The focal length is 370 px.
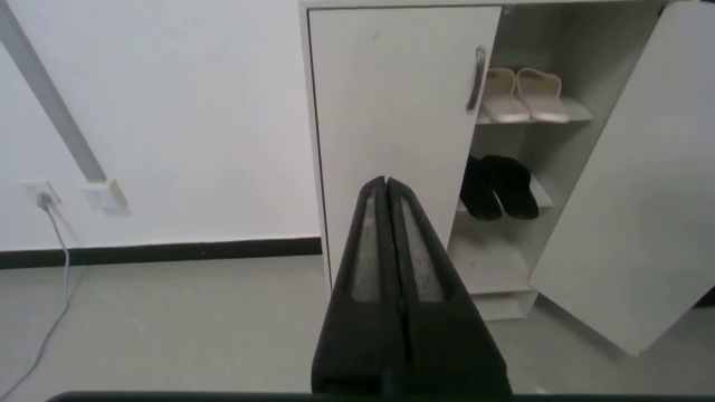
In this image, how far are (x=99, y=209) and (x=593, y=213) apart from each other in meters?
0.97

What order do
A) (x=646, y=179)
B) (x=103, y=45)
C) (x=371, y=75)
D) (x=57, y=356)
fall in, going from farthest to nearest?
(x=57, y=356)
(x=103, y=45)
(x=646, y=179)
(x=371, y=75)

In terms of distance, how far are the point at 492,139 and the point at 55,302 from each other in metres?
1.05

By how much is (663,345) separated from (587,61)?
644 mm

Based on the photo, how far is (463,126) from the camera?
1.559ft

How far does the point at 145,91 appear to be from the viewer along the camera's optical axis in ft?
2.15

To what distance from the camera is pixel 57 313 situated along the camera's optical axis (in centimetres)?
84.1

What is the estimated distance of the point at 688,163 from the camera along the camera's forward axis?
1.492 ft

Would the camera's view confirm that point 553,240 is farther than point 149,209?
No

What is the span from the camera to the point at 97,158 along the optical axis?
2.421 ft

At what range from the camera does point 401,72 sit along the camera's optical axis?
41.7 cm

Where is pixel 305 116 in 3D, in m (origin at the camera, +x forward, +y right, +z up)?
(0.704, -0.096, 0.168)

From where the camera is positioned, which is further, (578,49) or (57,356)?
(57,356)

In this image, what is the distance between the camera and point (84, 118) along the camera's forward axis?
68.2 cm

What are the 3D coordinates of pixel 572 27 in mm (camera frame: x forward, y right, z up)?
(587, 347, 284)

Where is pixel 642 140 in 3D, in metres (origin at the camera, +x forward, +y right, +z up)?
(0.480, 0.375, 0.085)

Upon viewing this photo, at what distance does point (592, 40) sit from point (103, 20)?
74.9 cm

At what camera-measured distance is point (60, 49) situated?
60.3cm

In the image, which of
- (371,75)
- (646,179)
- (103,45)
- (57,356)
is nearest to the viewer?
(371,75)

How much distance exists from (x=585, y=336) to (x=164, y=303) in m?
0.94

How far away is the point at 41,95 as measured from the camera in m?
0.64

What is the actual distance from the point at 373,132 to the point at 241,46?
12.35 inches

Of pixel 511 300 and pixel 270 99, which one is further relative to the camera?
pixel 511 300
